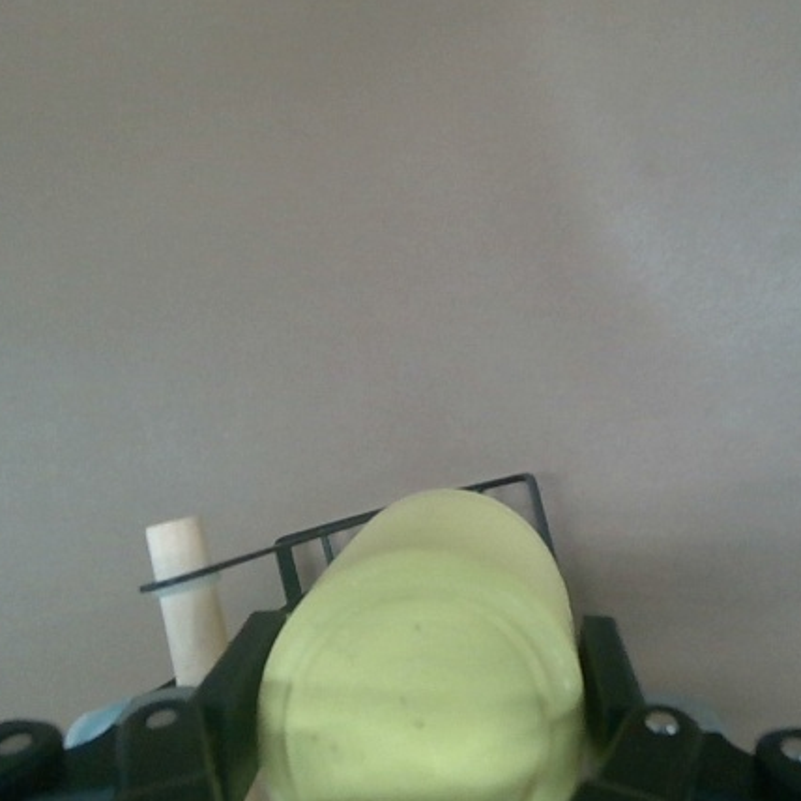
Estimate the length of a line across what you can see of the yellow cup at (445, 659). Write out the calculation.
Real span: about 5.5 cm
Opposite edges: (268, 659), (577, 659)
Span in pixels = 577 - 268 = 309 px
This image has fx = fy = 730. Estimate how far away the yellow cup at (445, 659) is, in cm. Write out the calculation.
Distance from the camera = focal length * real span / span in pixels = 730 * 5.5 / 309 = 13.0 cm
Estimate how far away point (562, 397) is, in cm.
33.3
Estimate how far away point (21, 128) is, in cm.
41.6
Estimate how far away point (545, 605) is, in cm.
13.1
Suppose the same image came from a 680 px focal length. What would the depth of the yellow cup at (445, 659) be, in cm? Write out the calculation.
Distance from the camera = focal length * real span / span in pixels = 680 * 5.5 / 309 = 12.1 cm
